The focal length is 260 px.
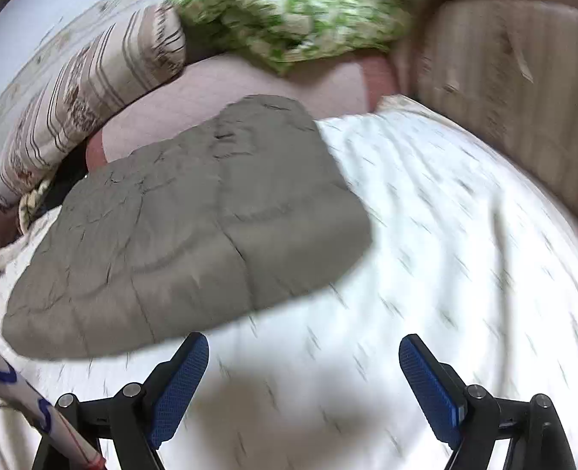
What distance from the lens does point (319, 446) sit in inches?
5.54

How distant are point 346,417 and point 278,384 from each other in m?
0.061

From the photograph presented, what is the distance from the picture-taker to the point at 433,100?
470 mm

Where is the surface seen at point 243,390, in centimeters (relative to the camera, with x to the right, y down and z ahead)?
(-3.9, 12.5, 18.6)

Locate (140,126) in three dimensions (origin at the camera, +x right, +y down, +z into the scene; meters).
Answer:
(-0.333, -0.250, 0.487)

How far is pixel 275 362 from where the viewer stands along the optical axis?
0.199 metres

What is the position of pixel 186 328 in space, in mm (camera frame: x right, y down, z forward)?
(-89, 77, 204)

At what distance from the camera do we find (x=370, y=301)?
0.713 feet

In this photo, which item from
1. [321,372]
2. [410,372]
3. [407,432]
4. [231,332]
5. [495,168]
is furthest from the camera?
[495,168]

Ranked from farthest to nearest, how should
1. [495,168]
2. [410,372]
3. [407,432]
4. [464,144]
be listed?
[464,144], [495,168], [407,432], [410,372]

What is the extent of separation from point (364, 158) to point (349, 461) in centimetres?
37.3

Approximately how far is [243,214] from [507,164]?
417mm

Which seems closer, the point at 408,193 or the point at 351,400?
the point at 351,400

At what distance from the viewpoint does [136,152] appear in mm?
365

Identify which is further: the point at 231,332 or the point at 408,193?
the point at 408,193

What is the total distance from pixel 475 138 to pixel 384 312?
40.5cm

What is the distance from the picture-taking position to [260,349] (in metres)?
0.211

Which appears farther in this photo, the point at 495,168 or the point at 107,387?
the point at 495,168

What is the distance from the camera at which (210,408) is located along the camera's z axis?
17.7 cm

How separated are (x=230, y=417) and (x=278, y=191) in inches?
7.23

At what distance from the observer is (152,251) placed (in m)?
0.187

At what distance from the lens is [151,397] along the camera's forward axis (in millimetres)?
62

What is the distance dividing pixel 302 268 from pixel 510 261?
203mm
